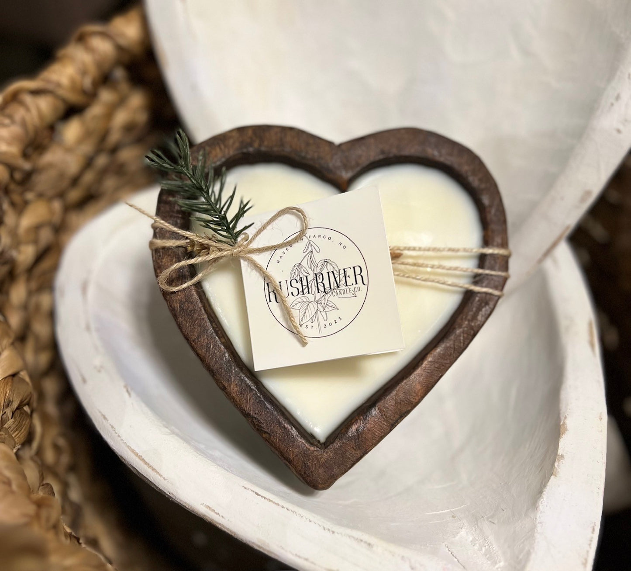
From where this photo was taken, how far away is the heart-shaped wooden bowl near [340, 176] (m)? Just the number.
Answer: 0.369
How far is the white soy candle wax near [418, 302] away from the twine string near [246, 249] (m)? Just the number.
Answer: 0.079
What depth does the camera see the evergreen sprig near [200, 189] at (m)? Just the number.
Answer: 0.348
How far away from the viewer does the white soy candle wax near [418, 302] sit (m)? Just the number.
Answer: 0.369
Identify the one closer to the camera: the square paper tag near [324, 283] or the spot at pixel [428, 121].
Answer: square paper tag near [324, 283]
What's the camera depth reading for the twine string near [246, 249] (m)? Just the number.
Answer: 0.347
